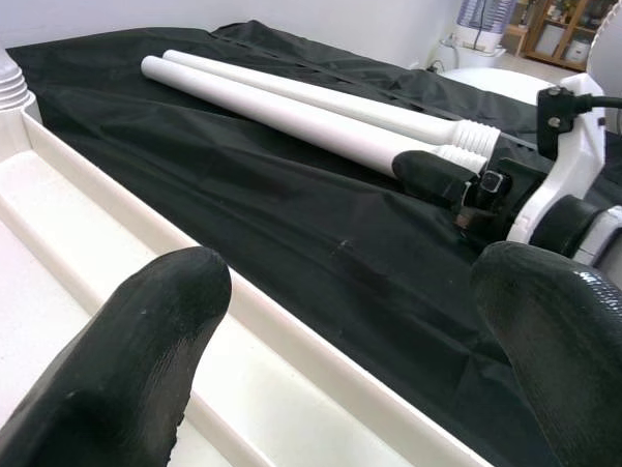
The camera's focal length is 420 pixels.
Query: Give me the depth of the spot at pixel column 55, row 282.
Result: 19.9 centimeters
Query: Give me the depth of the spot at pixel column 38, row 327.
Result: 17.7 centimeters
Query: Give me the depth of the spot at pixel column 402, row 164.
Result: 32.2 centimeters
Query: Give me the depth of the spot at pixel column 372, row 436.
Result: 15.9 centimeters
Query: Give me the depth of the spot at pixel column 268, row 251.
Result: 24.5 centimeters
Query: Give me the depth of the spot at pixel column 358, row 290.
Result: 23.0 centimeters
